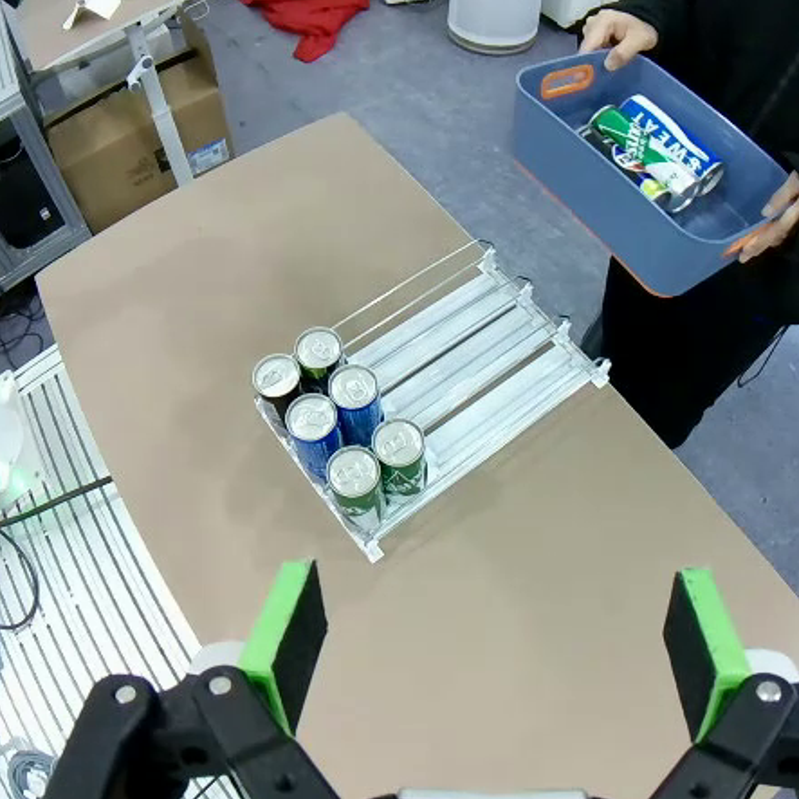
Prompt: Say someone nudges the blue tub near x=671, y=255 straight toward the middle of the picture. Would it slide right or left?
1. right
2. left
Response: 2.

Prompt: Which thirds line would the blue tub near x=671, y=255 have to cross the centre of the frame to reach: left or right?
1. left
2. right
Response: 1.

